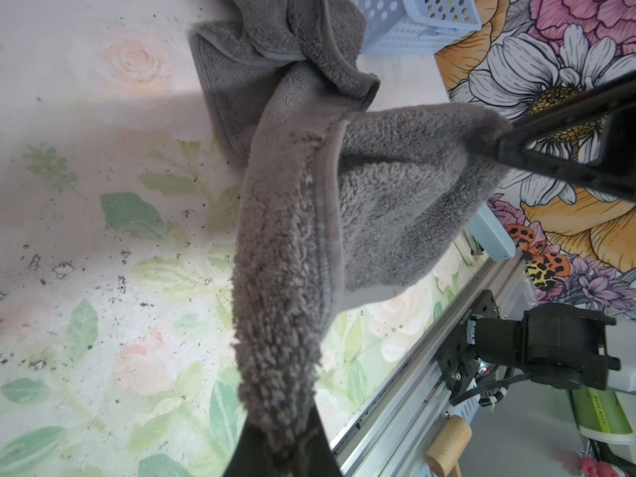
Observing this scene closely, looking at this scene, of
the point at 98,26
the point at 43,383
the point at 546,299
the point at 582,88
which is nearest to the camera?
the point at 43,383

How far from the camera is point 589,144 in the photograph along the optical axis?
0.549 metres

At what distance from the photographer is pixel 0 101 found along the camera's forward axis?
15.1 cm

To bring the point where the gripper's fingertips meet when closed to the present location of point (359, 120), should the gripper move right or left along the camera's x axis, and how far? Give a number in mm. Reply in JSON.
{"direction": "right", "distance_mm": 33}

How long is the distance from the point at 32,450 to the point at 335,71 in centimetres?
34.2

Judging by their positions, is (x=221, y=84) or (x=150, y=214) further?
(x=221, y=84)

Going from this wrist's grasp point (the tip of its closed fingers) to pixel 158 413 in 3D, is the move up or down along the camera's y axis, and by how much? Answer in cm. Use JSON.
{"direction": "down", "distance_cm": 7.4}

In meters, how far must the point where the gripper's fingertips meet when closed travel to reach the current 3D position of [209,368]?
0.153

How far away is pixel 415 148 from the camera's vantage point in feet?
0.478

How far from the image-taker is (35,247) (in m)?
0.154

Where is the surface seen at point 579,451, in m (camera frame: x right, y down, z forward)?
(0.566, 0.436, 0.690)

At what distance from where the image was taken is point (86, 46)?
18.6cm

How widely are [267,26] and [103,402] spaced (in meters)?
0.321

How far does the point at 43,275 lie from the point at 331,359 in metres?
0.259

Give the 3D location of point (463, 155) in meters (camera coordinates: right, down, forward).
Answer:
(0.081, -0.045, 0.163)

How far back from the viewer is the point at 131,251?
0.189 metres

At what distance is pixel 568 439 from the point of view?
66.6 centimetres

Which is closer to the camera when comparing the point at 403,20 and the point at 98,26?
the point at 98,26

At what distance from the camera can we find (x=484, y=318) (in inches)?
18.06

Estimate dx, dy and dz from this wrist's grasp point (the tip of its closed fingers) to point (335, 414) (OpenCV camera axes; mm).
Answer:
(30, 124, 196)

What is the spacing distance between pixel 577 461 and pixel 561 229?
1.542 feet

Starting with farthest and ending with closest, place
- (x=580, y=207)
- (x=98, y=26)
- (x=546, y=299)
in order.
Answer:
(x=546, y=299) > (x=580, y=207) > (x=98, y=26)

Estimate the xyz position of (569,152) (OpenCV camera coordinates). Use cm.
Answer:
(46.7, -15.3, 56.8)

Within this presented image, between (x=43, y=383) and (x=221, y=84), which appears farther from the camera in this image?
(x=221, y=84)

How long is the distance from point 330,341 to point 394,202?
199 millimetres

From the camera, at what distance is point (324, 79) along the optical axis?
0.849 feet

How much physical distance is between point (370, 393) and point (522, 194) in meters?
0.553
